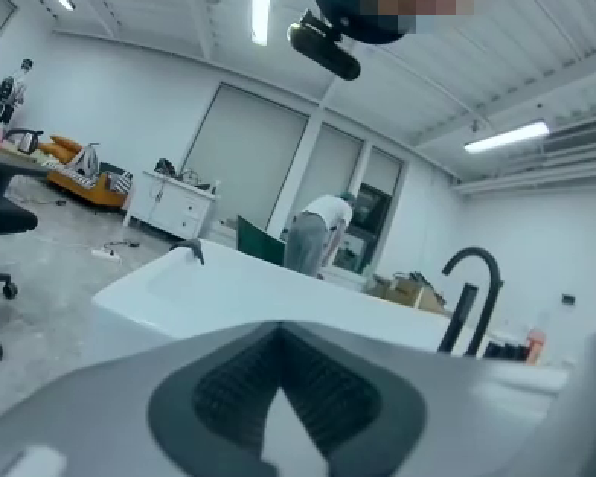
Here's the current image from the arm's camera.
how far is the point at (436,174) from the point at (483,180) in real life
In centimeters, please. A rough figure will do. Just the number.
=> 81
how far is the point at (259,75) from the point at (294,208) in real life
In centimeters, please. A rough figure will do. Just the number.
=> 202
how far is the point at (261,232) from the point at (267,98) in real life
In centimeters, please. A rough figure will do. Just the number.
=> 215
